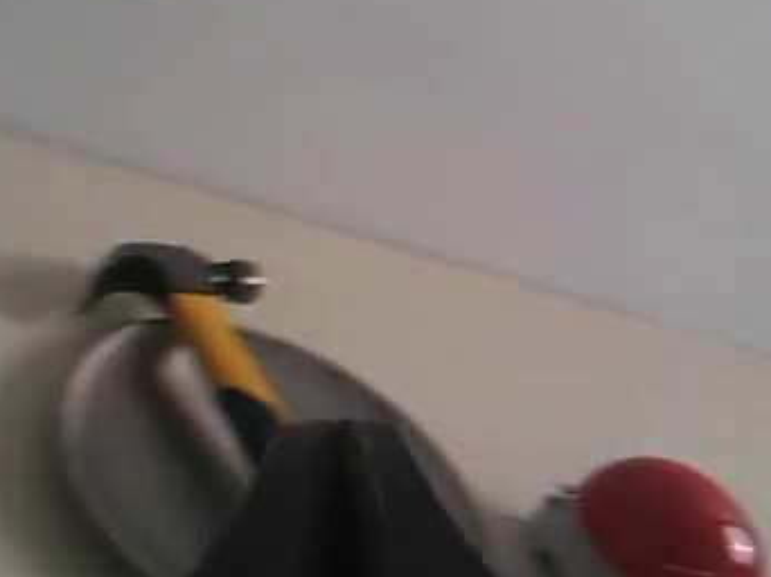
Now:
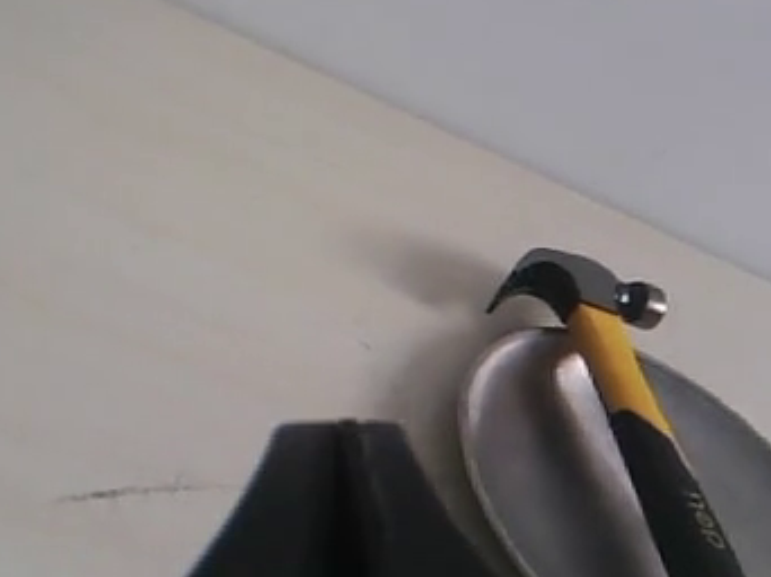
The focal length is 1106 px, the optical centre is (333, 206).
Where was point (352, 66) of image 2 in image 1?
out of view
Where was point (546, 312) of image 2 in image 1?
[148, 304]
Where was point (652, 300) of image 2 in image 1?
[249, 275]
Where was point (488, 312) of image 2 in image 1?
[81, 315]
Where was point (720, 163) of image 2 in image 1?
[308, 134]
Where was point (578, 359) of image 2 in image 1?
[182, 345]
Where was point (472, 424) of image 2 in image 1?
[73, 433]
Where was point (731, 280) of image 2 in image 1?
[337, 243]
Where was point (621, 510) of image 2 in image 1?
[236, 486]
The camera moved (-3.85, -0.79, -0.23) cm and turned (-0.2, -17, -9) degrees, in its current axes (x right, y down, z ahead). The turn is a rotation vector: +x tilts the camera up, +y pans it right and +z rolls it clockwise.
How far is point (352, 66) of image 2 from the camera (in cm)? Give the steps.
Match in image 1: out of view, so can't triangulate
Depth by eye ≈ 66.9 cm
